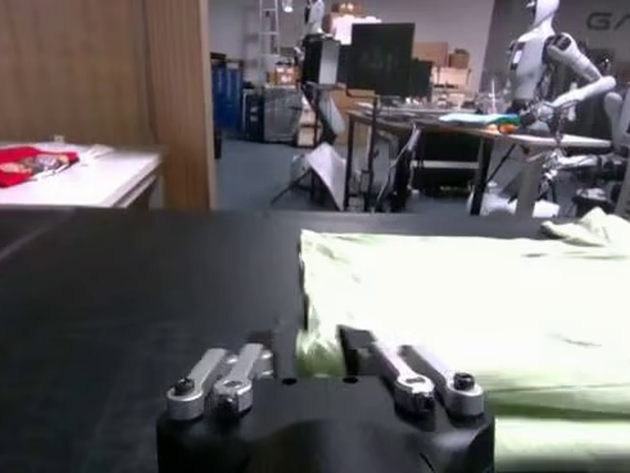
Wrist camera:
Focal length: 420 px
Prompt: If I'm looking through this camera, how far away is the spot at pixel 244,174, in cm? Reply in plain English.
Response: The camera sees the spot at pixel 244,174 at a depth of 436 cm.

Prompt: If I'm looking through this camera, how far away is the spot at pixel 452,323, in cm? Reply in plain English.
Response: The camera sees the spot at pixel 452,323 at a depth of 34 cm.

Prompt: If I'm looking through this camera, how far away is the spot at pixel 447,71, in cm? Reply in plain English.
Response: The camera sees the spot at pixel 447,71 at a depth of 653 cm.

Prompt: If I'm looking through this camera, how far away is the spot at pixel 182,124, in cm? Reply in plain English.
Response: The camera sees the spot at pixel 182,124 at a depth of 107 cm.

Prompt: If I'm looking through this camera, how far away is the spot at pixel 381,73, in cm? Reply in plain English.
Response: The camera sees the spot at pixel 381,73 at a depth of 212 cm.

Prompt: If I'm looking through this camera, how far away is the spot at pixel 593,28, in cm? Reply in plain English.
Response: The camera sees the spot at pixel 593,28 at a depth of 645 cm.

